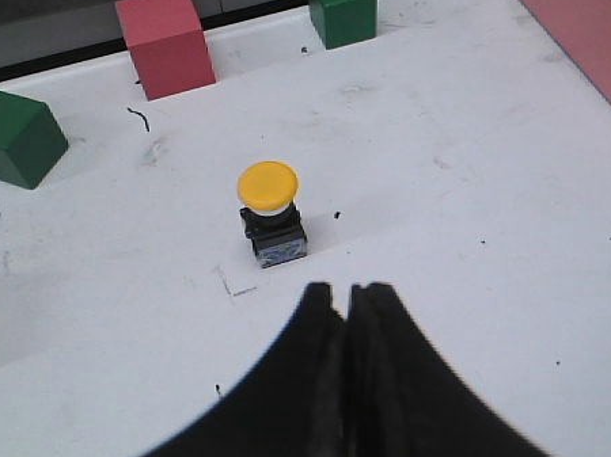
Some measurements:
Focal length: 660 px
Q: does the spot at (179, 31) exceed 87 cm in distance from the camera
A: no
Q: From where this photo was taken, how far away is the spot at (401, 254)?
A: 46.6 cm
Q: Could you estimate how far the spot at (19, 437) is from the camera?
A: 41.8 cm
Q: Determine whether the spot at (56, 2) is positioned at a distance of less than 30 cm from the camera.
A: no
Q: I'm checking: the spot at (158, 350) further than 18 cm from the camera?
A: yes
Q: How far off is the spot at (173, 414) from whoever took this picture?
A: 41.7 cm
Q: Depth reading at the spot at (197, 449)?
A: 6.9 cm
